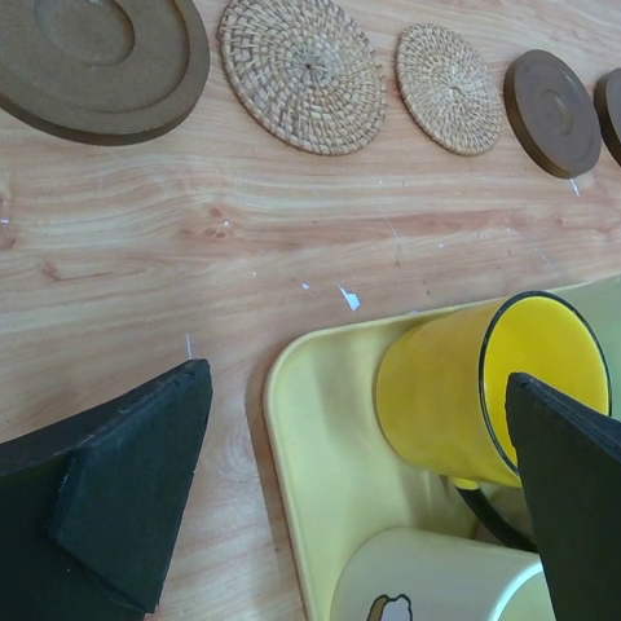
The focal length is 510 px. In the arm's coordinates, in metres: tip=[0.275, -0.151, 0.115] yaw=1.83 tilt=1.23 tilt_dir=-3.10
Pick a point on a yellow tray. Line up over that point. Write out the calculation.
Yellow tray: at (348, 488)
Where the gripper would land: (241, 409)
Offset right in the image ≈ 0.058 m
Offset up in the image ≈ -0.034 m
Image right, in the arm's axes = (cos(yaw), sin(yaw)) = (cos(1.83), sin(1.83)) = (-0.256, 0.967)
Image up, in the arm's axes = (-sin(yaw), cos(yaw)) = (-0.967, -0.256)
Move = offset right * image right + offset up * image up = 0.058 * (-0.256, 0.967) + (-0.034) * (-0.967, -0.256) = (0.018, 0.065) m
New position = tip + move = (0.275, -0.151) + (0.018, 0.065) = (0.293, -0.086) m
Length of the move = sqrt(0.018^2 + 0.065^2) = 0.067 m
Lined up before moving (within 0.02 m)? 0.067 >= 0.02, so no
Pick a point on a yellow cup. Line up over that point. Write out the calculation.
Yellow cup: at (444, 375)
Where the gripper would land: (241, 409)
Offset right in the image ≈ 0.070 m
Offset up in the image ≈ 0.015 m
Image right, in the arm's axes = (cos(yaw), sin(yaw)) = (cos(1.83), sin(1.83)) = (-0.256, 0.967)
Image up, in the arm's axes = (-sin(yaw), cos(yaw)) = (-0.967, -0.256)
Move = offset right * image right + offset up * image up = 0.070 * (-0.256, 0.967) + 0.015 * (-0.967, -0.256) = (-0.032, 0.064) m
New position = tip + move = (0.275, -0.151) + (-0.032, 0.064) = (0.243, -0.087) m
Length of the move = sqrt((-0.032)^2 + 0.064^2) = 0.072 m
Lined up before moving (within 0.02 m)? 0.072 >= 0.02, so no
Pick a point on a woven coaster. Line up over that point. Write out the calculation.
Woven coaster: at (303, 70)
Where the gripper would land: (241, 409)
Offset right in the image ≈ 0.014 m
Offset up in the image ≈ 0.193 m
Image right, in the arm's axes = (cos(yaw), sin(yaw)) = (cos(1.83), sin(1.83)) = (-0.256, 0.967)
Image up, in the arm's axes = (-sin(yaw), cos(yaw)) = (-0.967, -0.256)
Move = offset right * image right + offset up * image up = 0.014 * (-0.256, 0.967) + 0.193 * (-0.967, -0.256) = (-0.190, -0.036) m
New position = tip + move = (0.275, -0.151) + (-0.190, -0.036) = (0.085, -0.187) m
Length of the move = sqrt((-0.190)^2 + (-0.036)^2) = 0.193 m
Lined up before moving (within 0.02 m)? 0.193 >= 0.02, so no
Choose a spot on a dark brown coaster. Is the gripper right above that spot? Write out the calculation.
Dark brown coaster: at (98, 71)
Where the gripper would land: (241, 409)
Offset right in the image ≈ -0.084 m
Offset up in the image ≈ 0.142 m
Image right, in the arm's axes = (cos(yaw), sin(yaw)) = (cos(1.83), sin(1.83)) = (-0.256, 0.967)
Image up, in the arm's axes = (-sin(yaw), cos(yaw)) = (-0.967, -0.256)
Move = offset right * image right + offset up * image up = -0.084 * (-0.256, 0.967) + 0.142 * (-0.967, -0.256) = (-0.116, -0.118) m
New position = tip + move = (0.275, -0.151) + (-0.116, -0.118) = (0.159, -0.269) m
Length of the move = sqrt((-0.116)^2 + (-0.118)^2) = 0.165 m
Lined up (within 0.02 m)? 0.165 >= 0.02, so no
